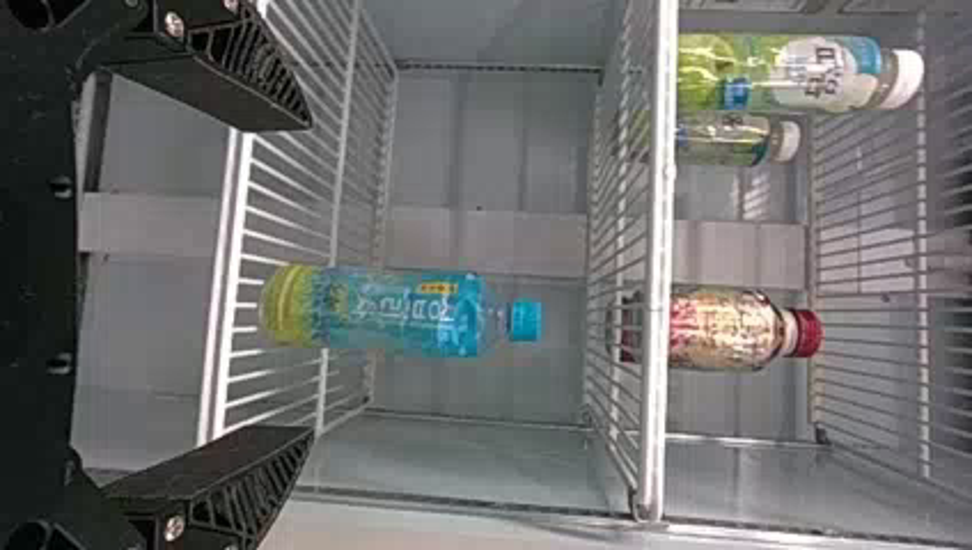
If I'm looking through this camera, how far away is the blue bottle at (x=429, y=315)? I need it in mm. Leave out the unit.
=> 359
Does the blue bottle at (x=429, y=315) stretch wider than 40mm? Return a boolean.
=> true
